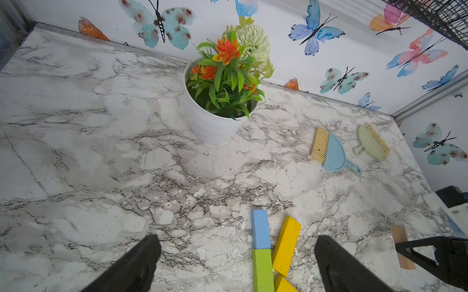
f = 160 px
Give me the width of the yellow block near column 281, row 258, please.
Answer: 3.4 cm.
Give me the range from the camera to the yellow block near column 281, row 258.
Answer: 28.7 cm.
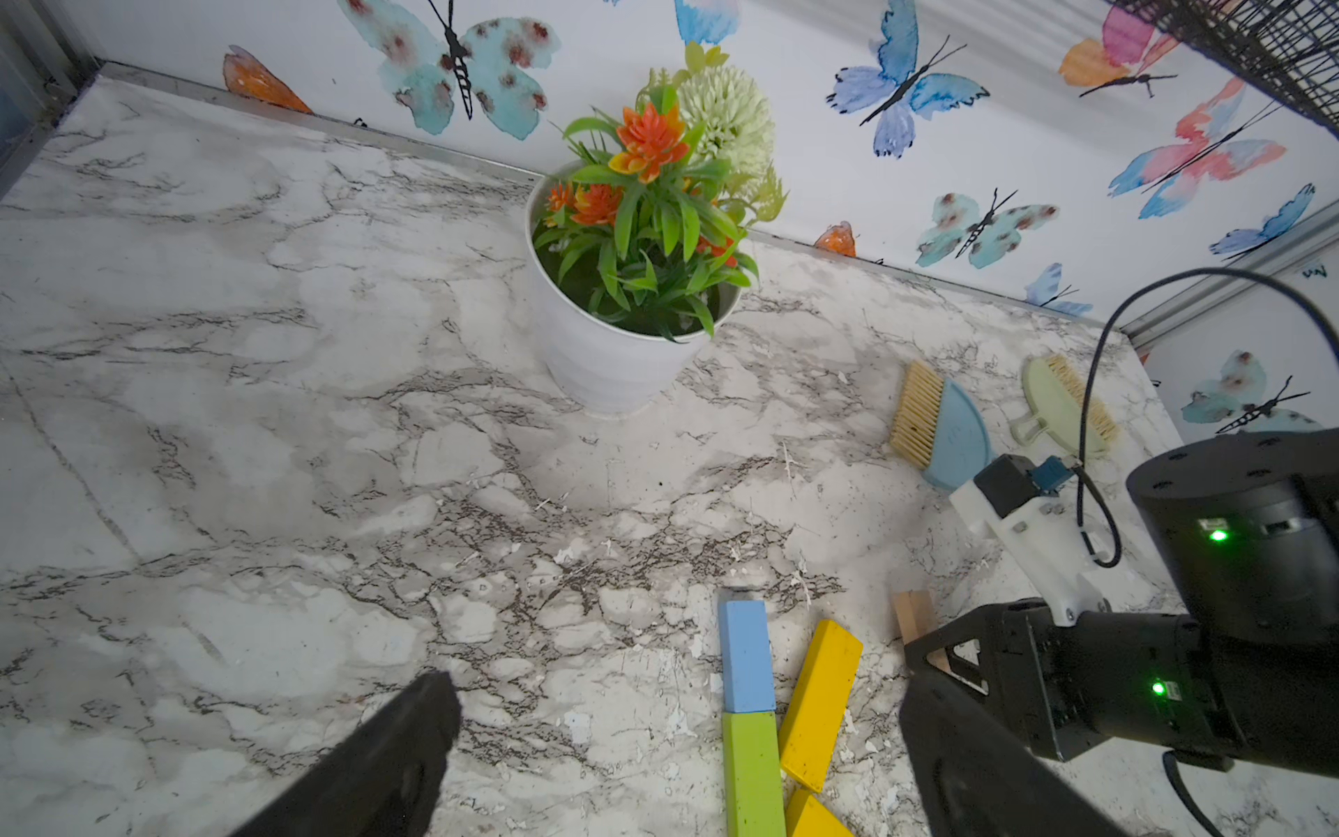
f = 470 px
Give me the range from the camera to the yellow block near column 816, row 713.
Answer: 29.4 cm.
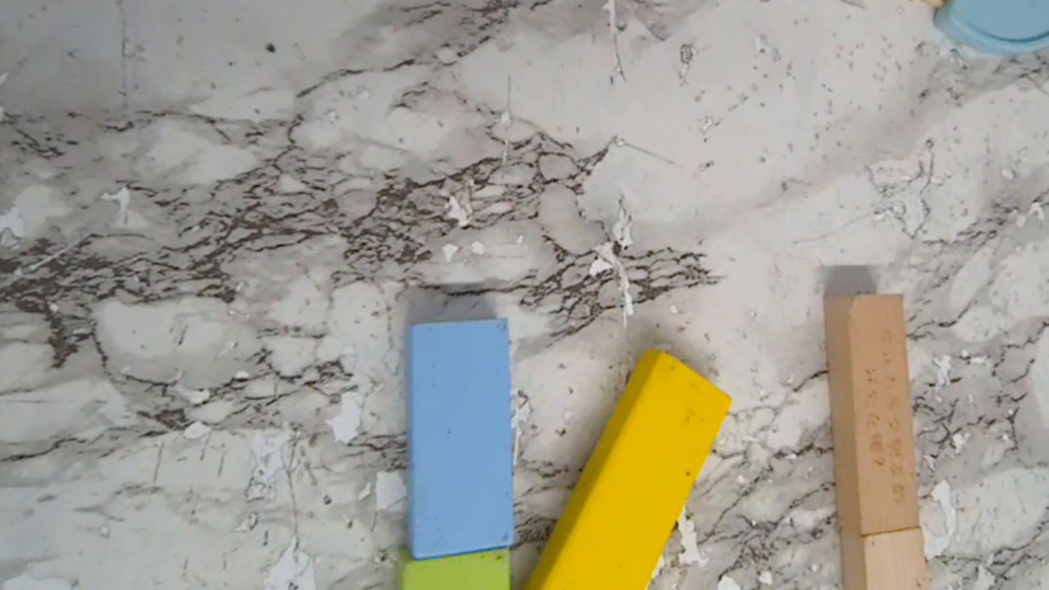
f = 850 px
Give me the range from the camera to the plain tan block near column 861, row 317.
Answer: 29.7 cm.
